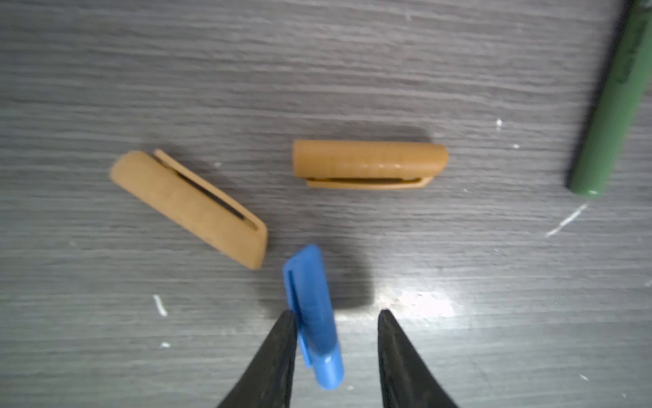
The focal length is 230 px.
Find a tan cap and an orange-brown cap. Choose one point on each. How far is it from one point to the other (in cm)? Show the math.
Tan cap: at (190, 208), depth ≈ 8.2 cm
Orange-brown cap: at (367, 162), depth ≈ 8.4 cm
Gap across the image ≈ 6.6 cm
Depth gap = 8.4 - 8.2 = 0.2 cm
Straight-line distance = √(gap across the image² + depth gap²) = √(6.6² + 0.2²) = 6.6 cm
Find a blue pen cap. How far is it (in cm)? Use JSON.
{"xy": [312, 310], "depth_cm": 9.1}
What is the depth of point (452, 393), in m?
0.118
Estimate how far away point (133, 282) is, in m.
0.095
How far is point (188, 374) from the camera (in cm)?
10.4
